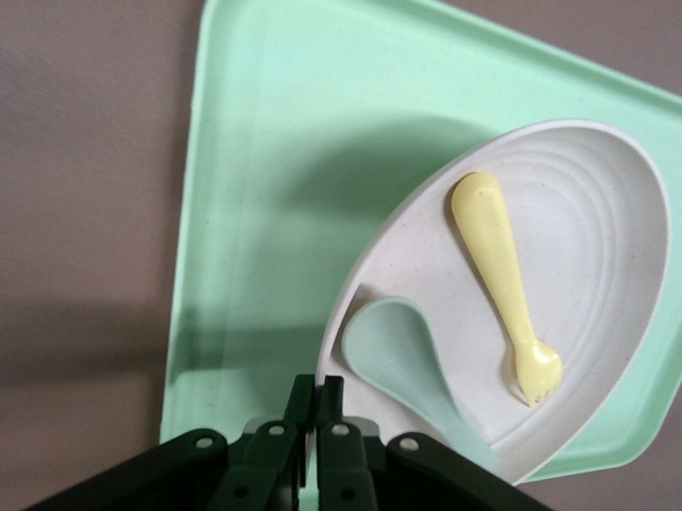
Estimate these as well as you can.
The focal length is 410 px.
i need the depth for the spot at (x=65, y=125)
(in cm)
14.4cm
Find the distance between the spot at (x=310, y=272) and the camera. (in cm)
19.4cm
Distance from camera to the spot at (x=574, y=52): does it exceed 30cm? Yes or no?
no
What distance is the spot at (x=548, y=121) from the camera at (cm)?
15.8cm
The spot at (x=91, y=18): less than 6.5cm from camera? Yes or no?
no
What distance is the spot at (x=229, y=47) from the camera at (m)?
0.153m
